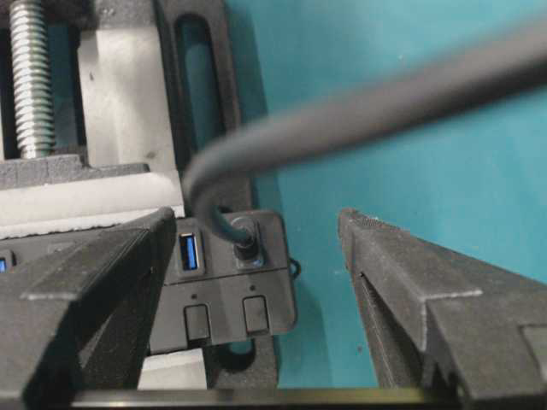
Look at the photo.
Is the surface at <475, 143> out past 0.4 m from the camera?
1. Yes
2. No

2. No

